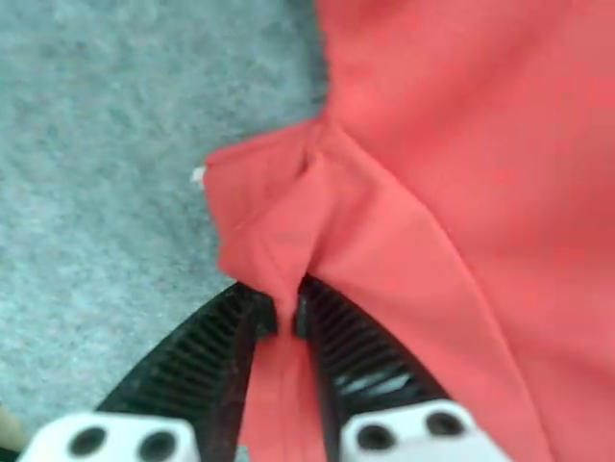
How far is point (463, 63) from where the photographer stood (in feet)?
0.292

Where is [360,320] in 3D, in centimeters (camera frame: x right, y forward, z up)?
(1.4, 10.6, -2.3)

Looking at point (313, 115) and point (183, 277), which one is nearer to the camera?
point (313, 115)

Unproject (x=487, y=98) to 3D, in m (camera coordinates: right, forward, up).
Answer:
(0.039, 0.093, 0.027)

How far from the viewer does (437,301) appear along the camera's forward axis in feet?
0.392

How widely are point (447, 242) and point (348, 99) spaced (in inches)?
1.78

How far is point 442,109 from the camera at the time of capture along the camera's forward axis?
0.095 meters

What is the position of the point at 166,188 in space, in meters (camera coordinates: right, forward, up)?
(-0.033, 0.107, 0.009)

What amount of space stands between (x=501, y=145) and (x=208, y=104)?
0.215 feet

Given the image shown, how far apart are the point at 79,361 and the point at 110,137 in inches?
3.21

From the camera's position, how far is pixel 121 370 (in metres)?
0.143

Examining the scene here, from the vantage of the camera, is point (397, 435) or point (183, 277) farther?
point (183, 277)

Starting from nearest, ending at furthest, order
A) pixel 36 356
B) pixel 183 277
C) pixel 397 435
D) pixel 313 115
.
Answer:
pixel 397 435 → pixel 313 115 → pixel 183 277 → pixel 36 356

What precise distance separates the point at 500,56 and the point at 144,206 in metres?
0.088

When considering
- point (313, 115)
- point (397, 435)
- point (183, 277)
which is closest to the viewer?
point (397, 435)

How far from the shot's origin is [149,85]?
9.5 centimetres

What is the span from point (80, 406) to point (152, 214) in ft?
0.294

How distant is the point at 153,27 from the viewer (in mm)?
89

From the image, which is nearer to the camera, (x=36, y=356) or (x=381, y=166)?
(x=381, y=166)

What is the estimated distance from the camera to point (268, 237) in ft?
0.362

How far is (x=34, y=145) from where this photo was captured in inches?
4.15

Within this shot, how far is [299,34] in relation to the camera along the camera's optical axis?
0.282ft

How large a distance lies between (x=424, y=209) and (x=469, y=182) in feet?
0.039
